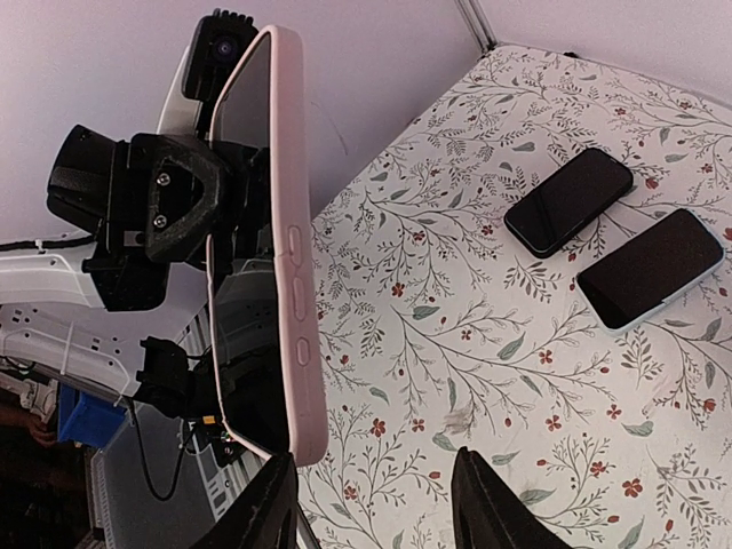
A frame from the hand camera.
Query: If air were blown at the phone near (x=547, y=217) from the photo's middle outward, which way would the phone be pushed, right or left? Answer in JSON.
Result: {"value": "right"}
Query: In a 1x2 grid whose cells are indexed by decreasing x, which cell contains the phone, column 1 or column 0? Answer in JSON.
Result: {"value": "column 0"}
